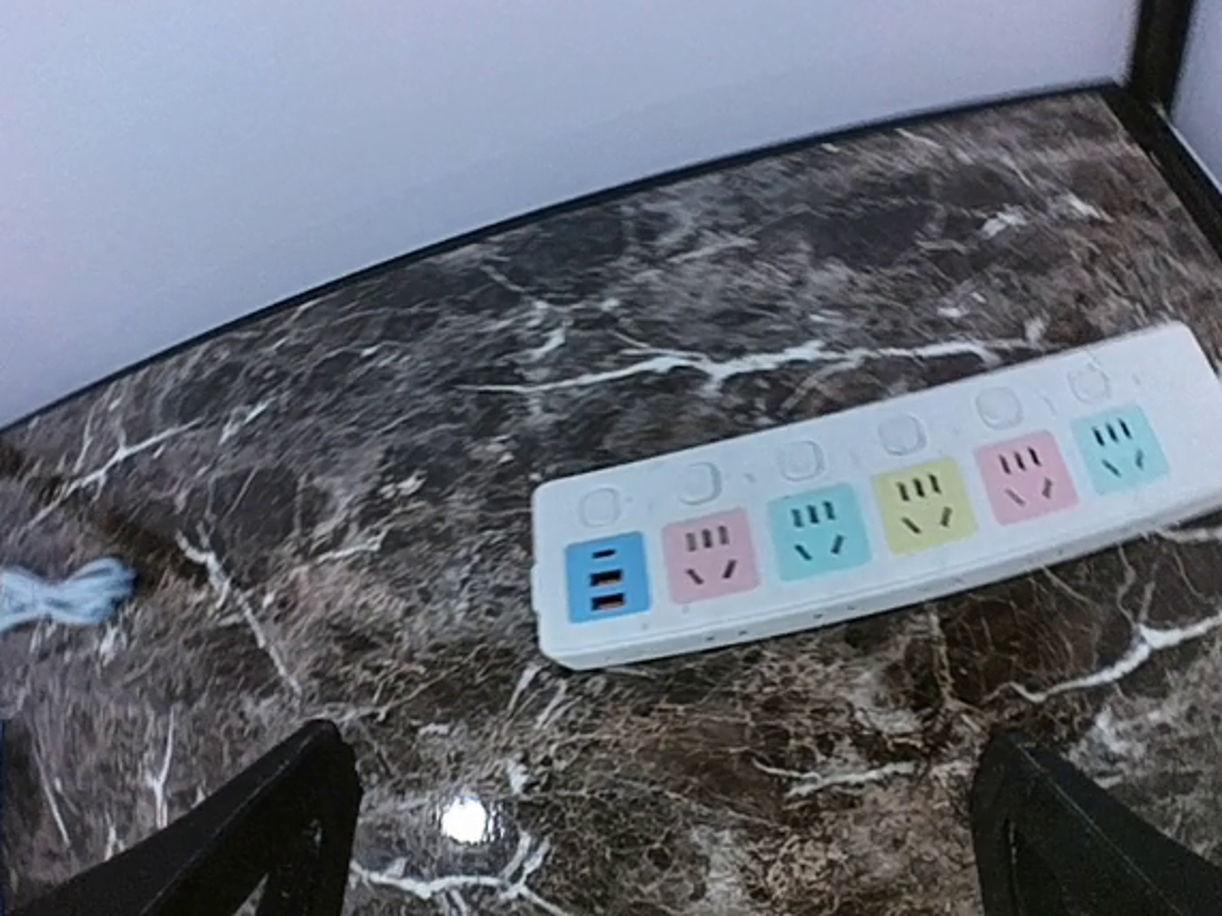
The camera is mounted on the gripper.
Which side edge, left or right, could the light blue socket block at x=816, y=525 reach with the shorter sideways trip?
right

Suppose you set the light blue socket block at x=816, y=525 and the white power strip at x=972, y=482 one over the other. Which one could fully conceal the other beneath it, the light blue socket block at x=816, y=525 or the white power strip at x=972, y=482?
the white power strip

